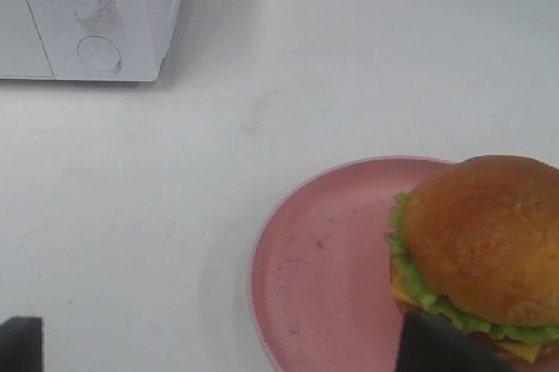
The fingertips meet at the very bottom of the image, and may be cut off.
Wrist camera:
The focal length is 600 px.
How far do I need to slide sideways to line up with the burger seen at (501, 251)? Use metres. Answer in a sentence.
Seen from the wrist camera, the burger seen at (501, 251) is offset from the fingertips by 0.145 metres to the right.
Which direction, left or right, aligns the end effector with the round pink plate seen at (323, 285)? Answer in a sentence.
Measured against the claw, the round pink plate seen at (323, 285) lies right.
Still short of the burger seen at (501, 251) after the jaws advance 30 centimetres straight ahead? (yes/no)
No.
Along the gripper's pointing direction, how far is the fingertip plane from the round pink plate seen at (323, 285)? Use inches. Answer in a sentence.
Depth-wise, along the approach, the round pink plate seen at (323, 285) lies in front of the fingers by 9.9 inches.
